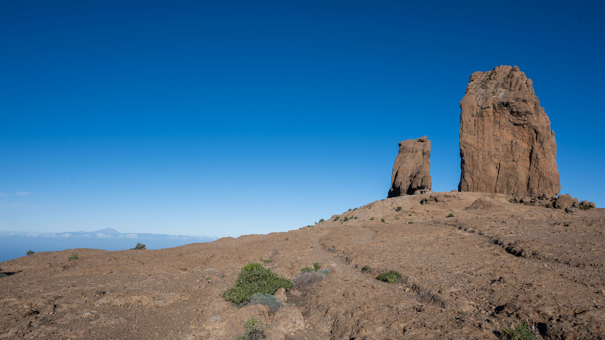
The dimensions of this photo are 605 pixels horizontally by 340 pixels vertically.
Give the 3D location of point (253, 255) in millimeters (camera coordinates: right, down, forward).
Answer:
(-3424, 5952, 20500)

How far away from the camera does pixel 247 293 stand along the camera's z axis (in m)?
10.7

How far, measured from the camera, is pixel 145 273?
610 inches

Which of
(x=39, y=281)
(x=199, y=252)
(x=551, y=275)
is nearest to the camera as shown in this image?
(x=551, y=275)

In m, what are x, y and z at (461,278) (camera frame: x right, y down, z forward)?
(6.42, 4.39, 11.84)

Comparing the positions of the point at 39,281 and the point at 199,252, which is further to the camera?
the point at 199,252

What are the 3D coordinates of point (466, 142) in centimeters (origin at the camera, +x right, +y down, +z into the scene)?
(2293, -389, 4084)

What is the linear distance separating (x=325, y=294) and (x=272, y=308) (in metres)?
2.40

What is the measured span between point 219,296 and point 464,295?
8.92 m

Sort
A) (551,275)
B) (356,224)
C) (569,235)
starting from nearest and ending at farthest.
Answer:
(551,275)
(569,235)
(356,224)

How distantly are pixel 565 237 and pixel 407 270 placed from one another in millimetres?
9762

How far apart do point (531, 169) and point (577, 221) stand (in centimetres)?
2092

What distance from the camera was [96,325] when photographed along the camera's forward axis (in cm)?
857

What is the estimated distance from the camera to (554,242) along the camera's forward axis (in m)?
15.1

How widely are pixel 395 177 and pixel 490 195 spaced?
60.2 feet

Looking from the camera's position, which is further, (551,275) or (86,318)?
(551,275)

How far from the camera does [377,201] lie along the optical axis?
1845 inches

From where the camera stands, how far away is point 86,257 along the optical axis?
20.1 meters

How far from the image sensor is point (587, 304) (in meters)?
7.89

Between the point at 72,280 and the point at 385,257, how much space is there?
52.0 feet

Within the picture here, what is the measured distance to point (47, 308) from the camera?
30.6ft

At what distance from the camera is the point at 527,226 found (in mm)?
20438

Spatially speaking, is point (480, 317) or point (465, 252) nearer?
point (480, 317)
